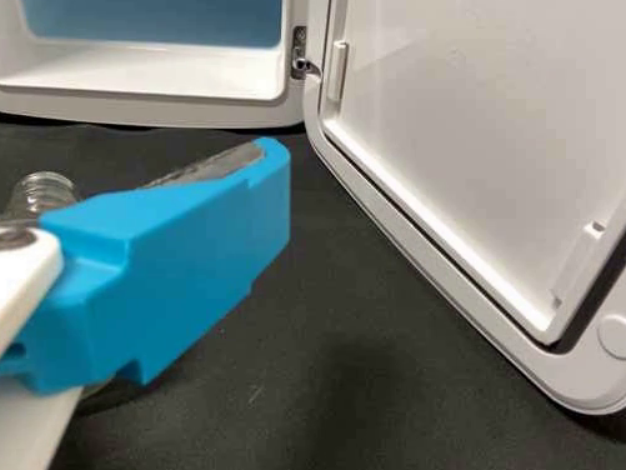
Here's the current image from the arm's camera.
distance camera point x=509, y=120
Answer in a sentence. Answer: The camera is 9.2 in from point x=509, y=120.
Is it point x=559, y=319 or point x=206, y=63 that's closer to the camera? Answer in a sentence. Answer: That's point x=559, y=319.
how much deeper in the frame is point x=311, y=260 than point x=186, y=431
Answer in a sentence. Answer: Point x=311, y=260 is 3.5 in farther back.
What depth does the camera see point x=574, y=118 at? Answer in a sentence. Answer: I'd estimate 8.1 in.
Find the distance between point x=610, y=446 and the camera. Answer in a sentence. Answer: It's about 9.2 in away.
